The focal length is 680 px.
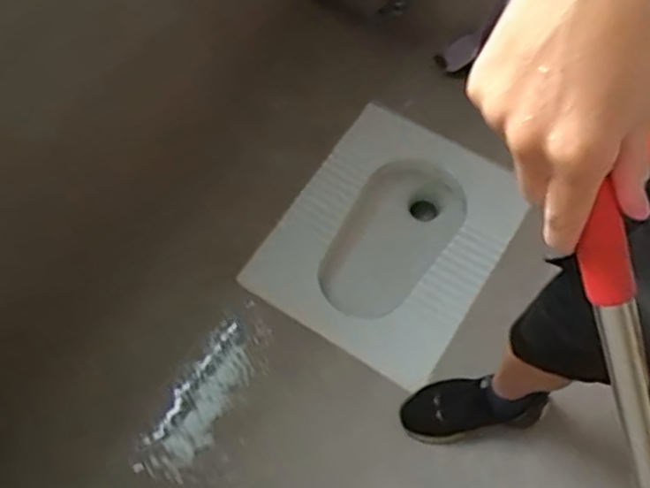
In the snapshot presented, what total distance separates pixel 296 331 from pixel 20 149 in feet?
2.574

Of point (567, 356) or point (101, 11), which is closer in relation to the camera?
point (567, 356)

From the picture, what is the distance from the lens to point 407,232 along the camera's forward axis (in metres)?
1.697

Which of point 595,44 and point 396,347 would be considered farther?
point 396,347

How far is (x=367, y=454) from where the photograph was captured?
1.363 m

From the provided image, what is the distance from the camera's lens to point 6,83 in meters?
1.499

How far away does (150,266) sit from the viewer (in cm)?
180.3

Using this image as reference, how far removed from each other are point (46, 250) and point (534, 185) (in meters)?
1.533

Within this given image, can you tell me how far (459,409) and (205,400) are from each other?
492 mm

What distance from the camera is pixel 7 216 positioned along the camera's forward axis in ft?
5.295

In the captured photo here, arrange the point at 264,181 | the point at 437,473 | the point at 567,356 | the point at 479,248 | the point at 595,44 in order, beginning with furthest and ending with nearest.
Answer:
the point at 264,181, the point at 479,248, the point at 437,473, the point at 567,356, the point at 595,44

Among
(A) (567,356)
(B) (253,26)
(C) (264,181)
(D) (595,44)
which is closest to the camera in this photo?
(D) (595,44)

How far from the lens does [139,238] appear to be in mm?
1760

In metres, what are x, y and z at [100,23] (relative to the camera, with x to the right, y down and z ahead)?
(-0.489, -0.479, 1.481)

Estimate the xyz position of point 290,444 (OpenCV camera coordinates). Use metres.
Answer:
(-0.069, 0.398, 1.355)

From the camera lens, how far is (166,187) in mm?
1723

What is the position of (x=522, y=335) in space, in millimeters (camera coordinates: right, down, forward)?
(242, 112, 837)

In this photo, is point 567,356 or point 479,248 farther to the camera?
point 479,248

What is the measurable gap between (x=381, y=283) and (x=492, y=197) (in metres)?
0.345

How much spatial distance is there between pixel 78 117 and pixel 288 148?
589 millimetres

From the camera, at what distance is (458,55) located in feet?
5.312

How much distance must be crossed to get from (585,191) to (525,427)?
1067mm

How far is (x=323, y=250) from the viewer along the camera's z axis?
1537 mm
